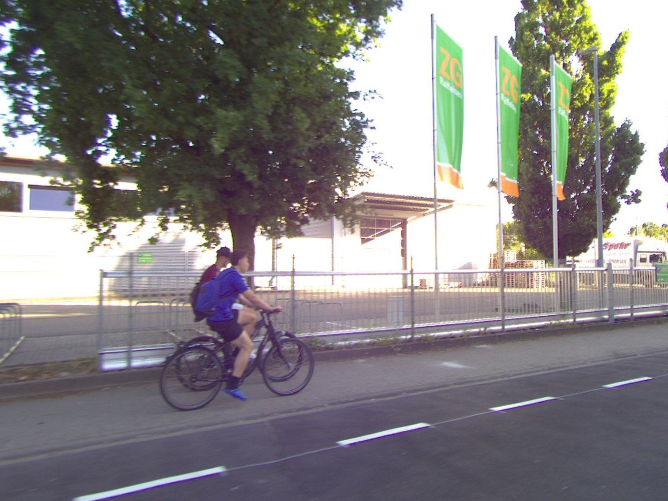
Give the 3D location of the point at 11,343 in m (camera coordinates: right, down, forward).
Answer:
(-6.76, 1.89, 10.52)

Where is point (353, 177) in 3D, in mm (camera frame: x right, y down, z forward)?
(383, -1409, 9449)

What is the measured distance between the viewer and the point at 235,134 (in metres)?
6.84

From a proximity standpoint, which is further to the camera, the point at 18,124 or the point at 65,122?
the point at 65,122

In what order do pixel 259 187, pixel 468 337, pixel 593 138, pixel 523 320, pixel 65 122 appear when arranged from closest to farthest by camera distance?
pixel 259 187
pixel 65 122
pixel 468 337
pixel 523 320
pixel 593 138

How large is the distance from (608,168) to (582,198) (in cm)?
131

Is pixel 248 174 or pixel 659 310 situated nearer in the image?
pixel 248 174

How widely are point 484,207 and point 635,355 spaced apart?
1228 inches

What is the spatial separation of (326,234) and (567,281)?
20894 mm

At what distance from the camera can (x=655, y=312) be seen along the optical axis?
45.2ft

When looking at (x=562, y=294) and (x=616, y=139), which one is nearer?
(x=562, y=294)

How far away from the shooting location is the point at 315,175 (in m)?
8.69

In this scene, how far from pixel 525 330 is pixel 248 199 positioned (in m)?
6.77

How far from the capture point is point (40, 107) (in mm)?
8393

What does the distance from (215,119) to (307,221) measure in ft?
11.5

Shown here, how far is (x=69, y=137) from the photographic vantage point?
342 inches

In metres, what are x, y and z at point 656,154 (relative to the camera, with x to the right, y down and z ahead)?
(17.80, -5.09, 24.96)

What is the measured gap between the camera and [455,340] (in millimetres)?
9415

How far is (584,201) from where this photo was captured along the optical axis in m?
15.8

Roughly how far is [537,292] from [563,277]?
0.95 meters

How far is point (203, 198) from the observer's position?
6.98 meters

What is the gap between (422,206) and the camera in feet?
114

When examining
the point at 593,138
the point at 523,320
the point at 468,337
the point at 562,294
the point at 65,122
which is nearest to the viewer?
the point at 65,122
